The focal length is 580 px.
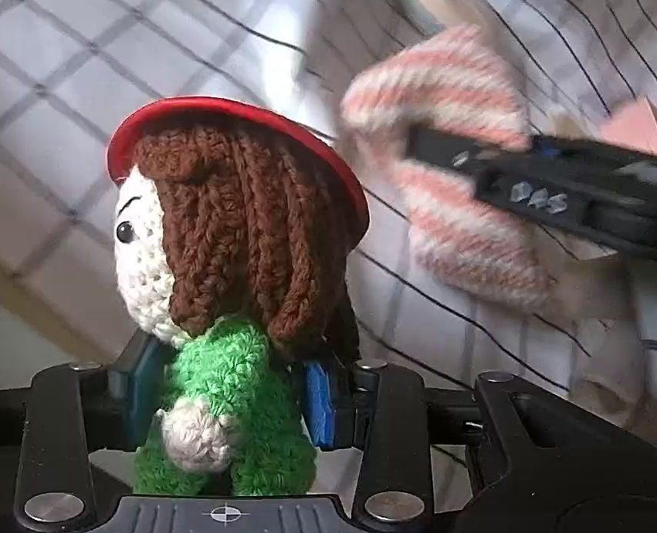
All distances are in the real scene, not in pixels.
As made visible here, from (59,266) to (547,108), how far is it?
0.438 metres

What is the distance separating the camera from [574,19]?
0.497m

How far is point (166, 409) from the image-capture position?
102 millimetres

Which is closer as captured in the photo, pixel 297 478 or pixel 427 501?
pixel 427 501

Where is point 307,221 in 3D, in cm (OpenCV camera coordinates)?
(-0.4, -0.9, 11.3)

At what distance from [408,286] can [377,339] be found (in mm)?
34

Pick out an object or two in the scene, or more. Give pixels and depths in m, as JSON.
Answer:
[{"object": "crocheted doll", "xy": [222, 278], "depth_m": 0.105}]

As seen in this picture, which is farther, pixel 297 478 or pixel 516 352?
pixel 516 352

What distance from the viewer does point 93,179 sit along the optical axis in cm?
18.6

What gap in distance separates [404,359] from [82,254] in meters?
0.133

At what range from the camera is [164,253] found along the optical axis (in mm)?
106

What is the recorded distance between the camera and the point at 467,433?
3.59 inches

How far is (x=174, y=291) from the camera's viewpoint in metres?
0.104

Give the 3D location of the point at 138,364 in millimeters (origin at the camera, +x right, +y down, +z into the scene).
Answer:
(-34, 19, 100)

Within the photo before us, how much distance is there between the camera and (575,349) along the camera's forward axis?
31.8 centimetres

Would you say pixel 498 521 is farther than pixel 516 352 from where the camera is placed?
No

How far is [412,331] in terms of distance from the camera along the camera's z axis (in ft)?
0.802

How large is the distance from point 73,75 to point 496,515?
20.9 cm
